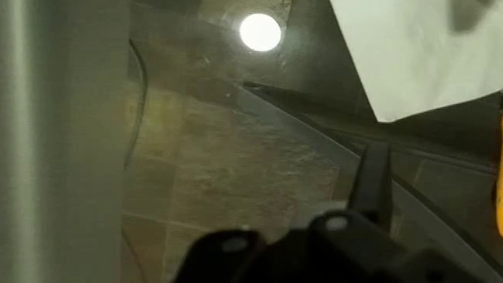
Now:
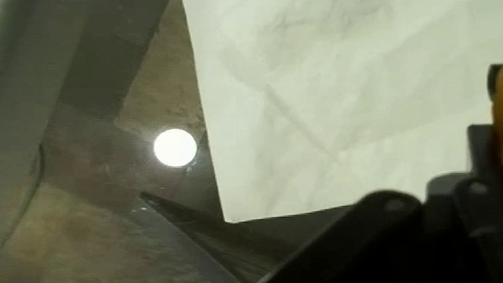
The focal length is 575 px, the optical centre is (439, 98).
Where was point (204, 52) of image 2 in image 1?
out of view
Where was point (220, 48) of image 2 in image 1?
out of view
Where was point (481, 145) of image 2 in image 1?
on the gripper
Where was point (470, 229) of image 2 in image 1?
on the gripper
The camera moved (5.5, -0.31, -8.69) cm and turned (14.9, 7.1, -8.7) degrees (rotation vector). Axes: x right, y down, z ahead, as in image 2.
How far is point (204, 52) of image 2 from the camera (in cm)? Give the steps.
In image 1: out of view, so can't triangulate
Depth by eye ≈ 28.2 cm
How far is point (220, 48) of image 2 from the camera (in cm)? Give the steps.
In image 1: out of view, so can't triangulate
Depth by eye ≈ 27.8 cm
